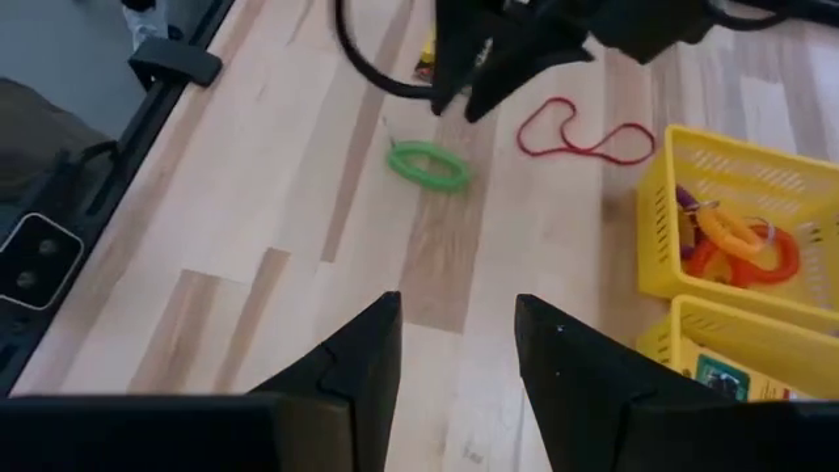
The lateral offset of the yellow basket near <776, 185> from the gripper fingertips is two hundred forty-five millimetres right.
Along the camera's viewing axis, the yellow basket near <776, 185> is three hundred three millimetres out.
